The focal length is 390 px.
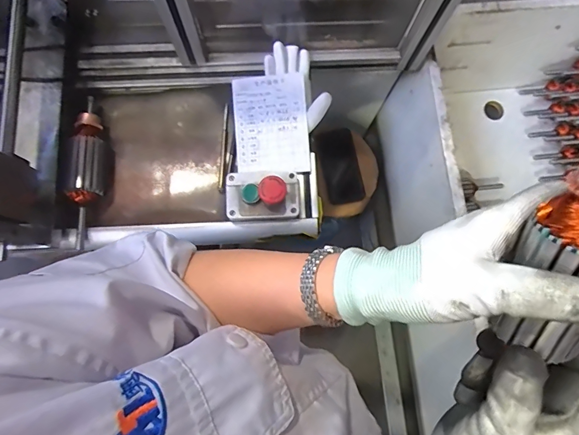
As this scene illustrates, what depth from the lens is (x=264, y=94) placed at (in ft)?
1.93

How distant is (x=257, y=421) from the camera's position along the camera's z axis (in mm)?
236

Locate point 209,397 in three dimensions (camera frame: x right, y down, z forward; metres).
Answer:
(-0.045, 0.101, 0.223)

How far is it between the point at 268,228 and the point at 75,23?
423mm

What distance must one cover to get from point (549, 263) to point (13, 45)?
24.93 inches

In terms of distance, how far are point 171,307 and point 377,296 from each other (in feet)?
0.48

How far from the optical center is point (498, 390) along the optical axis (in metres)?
0.24

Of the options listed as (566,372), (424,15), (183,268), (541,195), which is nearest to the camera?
(541,195)

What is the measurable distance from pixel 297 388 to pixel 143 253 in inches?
6.75

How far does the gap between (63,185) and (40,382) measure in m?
0.43

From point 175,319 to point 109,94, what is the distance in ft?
1.56

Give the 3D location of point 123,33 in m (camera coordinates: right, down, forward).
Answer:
(-0.276, -0.305, 0.640)

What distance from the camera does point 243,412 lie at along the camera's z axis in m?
0.23

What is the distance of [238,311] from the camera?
32.3cm

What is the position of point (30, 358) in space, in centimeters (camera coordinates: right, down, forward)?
(-12.7, 6.9, 19.2)

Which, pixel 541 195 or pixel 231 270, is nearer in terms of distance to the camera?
pixel 541 195

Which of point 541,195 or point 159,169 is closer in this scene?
point 541,195

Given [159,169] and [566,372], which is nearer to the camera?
[566,372]

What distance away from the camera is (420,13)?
53.6 centimetres

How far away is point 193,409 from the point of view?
0.707 feet

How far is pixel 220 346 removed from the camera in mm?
252

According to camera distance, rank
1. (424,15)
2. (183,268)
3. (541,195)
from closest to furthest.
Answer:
1. (541,195)
2. (183,268)
3. (424,15)

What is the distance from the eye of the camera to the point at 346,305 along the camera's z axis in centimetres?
26.7
